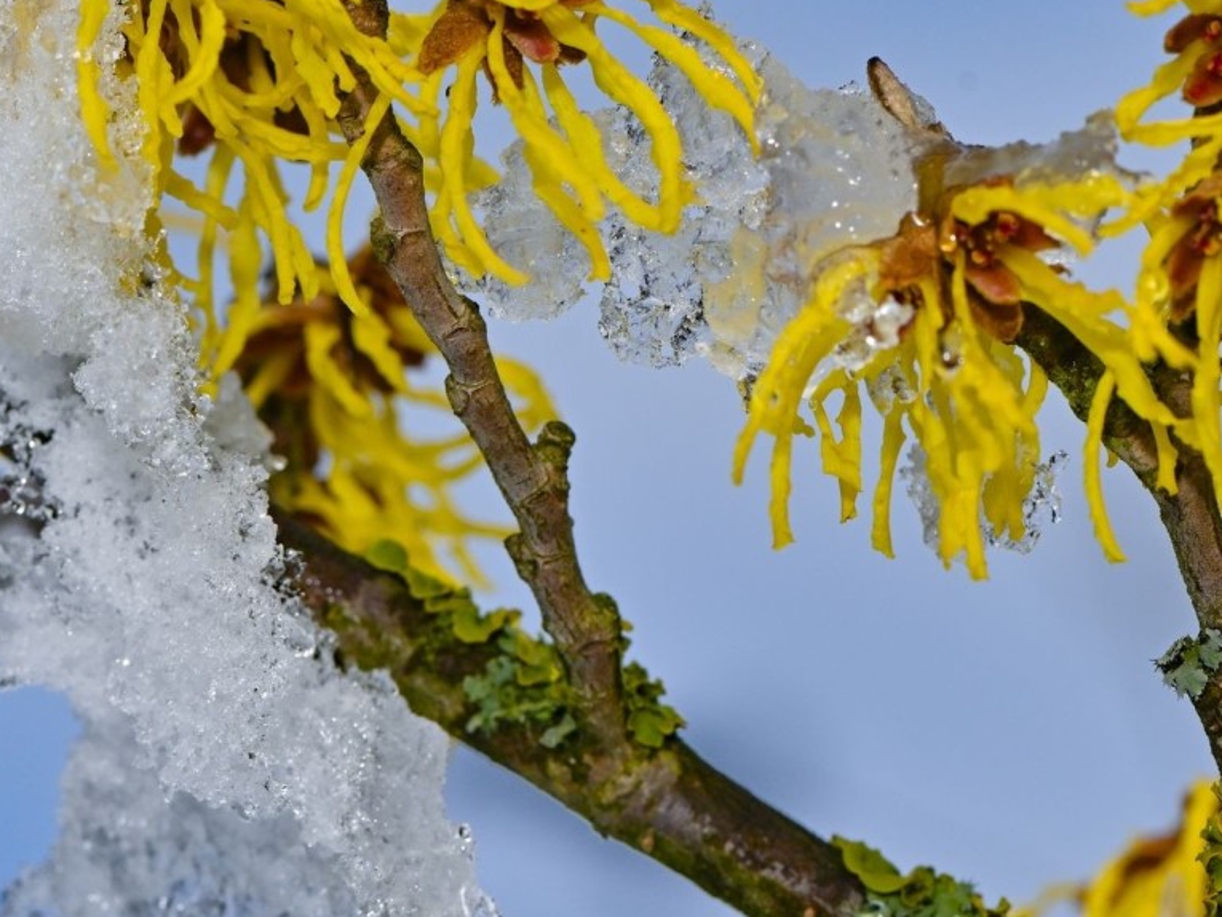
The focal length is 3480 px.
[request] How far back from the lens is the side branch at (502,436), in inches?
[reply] 8.0 in
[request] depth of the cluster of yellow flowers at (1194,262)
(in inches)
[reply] 7.7 in
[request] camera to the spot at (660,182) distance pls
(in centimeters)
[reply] 20.1 cm
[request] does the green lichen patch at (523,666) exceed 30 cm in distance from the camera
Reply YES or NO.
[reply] NO
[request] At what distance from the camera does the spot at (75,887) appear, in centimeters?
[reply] 24.5 cm
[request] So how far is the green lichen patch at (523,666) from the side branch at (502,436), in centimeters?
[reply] 2.5 cm
